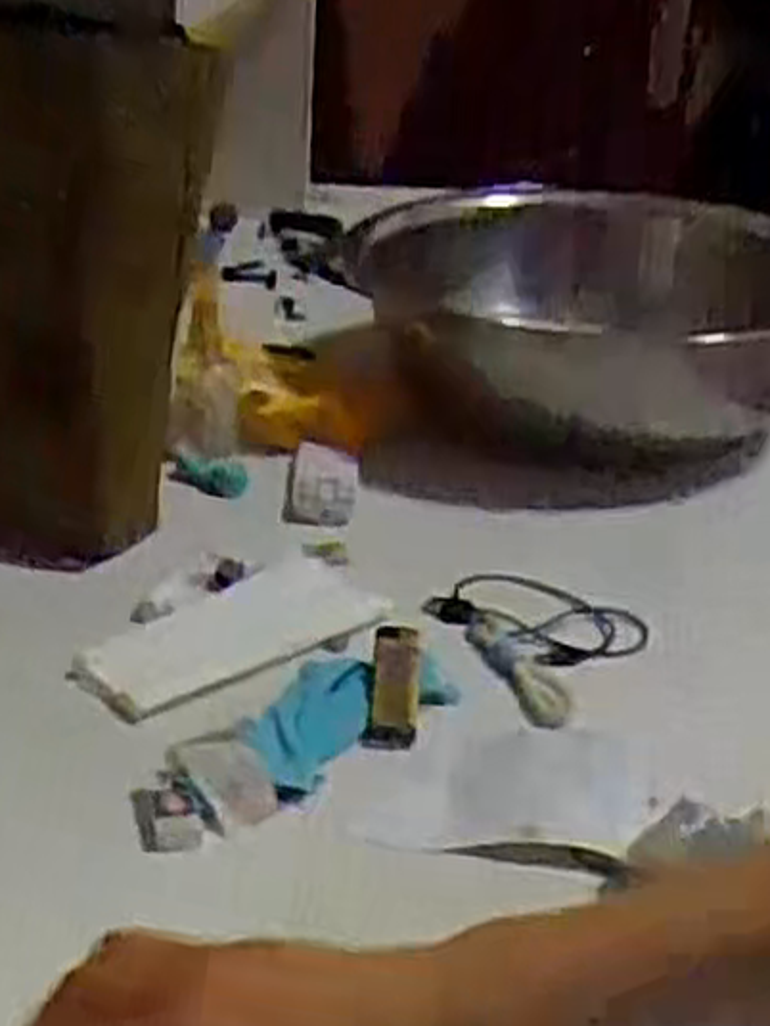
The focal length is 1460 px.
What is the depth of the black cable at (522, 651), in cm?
81.4
